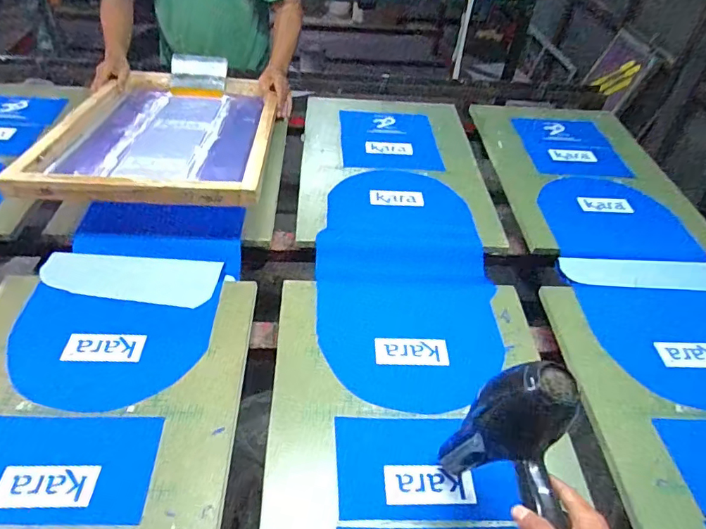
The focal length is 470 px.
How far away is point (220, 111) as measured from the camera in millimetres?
1248

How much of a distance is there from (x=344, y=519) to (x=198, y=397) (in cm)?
27.7

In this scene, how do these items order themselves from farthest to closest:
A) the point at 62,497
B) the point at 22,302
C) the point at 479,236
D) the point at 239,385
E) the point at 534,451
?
the point at 479,236, the point at 22,302, the point at 239,385, the point at 62,497, the point at 534,451

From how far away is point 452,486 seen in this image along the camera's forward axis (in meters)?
0.644

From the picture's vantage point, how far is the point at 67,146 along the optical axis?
1.009m

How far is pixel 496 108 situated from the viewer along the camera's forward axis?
1.430m

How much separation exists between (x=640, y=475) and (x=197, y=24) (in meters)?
1.501

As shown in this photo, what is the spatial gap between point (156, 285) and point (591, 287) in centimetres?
83.8

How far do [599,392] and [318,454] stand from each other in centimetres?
45.8

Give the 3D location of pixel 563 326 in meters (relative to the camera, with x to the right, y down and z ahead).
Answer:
(0.379, 0.111, 0.855)

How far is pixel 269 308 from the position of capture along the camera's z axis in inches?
40.38

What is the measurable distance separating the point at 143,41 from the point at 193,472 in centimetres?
129.1

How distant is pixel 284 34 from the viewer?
1319mm

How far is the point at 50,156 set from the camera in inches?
37.58

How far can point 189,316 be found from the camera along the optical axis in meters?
0.835

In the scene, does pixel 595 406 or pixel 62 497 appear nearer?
pixel 62 497

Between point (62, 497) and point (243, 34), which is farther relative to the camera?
point (243, 34)

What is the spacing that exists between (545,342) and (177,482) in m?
0.657

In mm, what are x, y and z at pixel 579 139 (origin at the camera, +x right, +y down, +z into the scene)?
(615, -339, 1288)

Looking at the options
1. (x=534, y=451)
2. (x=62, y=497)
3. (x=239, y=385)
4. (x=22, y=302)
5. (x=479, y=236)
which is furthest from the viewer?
(x=479, y=236)

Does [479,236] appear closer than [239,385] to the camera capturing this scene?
No

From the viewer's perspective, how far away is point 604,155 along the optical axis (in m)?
1.237

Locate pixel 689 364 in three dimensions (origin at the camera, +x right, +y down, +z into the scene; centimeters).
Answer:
(56.5, 16.8, 79.7)
